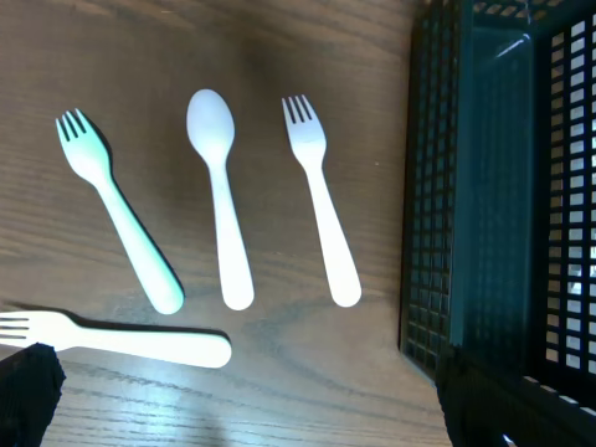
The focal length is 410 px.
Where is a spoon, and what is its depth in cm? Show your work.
Location: (209, 118)
Opposite edges: (206, 89), (232, 308)
Apparent size = sqrt((232 - 206)^2 + (308 - 89)^2) = 221 px
True size: about 16.0 cm
Depth = focal length * true size / apparent size = 410 * 16.0 / 221 = 29.7 cm
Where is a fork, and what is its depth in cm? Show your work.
Location: (306, 130)
Opposite edges: (296, 97), (352, 305)
Apparent size = sqrt((352 - 296)^2 + (305 - 97)^2) = 215 px
True size: about 15.9 cm
Depth = focal length * true size / apparent size = 410 * 15.9 / 215 = 30.3 cm
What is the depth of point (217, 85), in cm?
29.6
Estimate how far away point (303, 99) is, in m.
0.301
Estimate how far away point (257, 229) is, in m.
0.293
